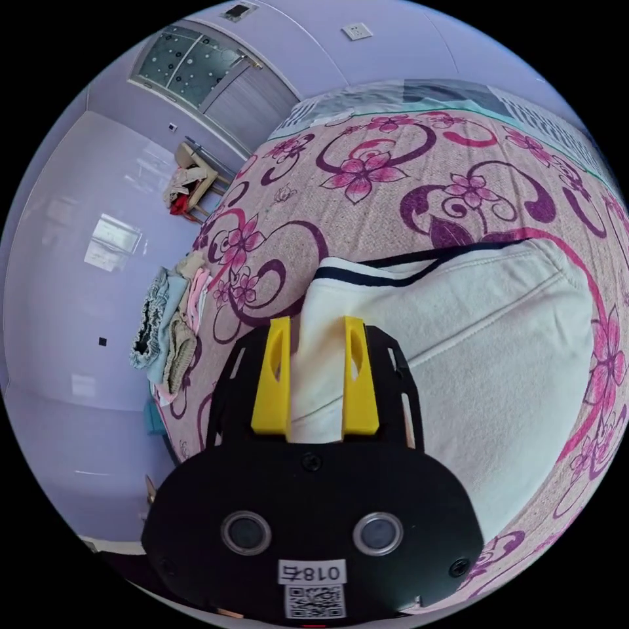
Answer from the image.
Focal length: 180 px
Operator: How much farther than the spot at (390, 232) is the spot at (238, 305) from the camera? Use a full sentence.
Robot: The spot at (238, 305) is farther from the camera than the spot at (390, 232) by 0.109 m.
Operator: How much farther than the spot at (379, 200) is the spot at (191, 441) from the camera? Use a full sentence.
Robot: The spot at (191, 441) is farther from the camera than the spot at (379, 200) by 0.078 m.
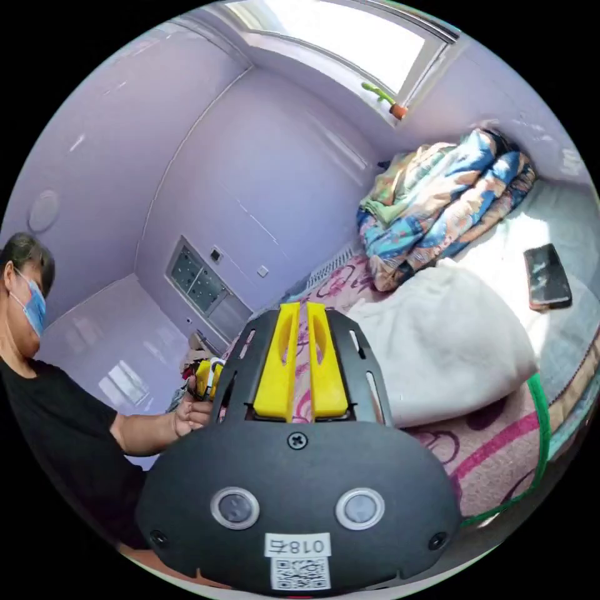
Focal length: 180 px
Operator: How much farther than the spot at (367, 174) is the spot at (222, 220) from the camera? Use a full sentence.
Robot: The spot at (222, 220) is farther from the camera than the spot at (367, 174) by 0.448 m.
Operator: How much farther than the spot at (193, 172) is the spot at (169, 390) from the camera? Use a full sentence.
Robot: The spot at (169, 390) is farther from the camera than the spot at (193, 172) by 0.670 m.
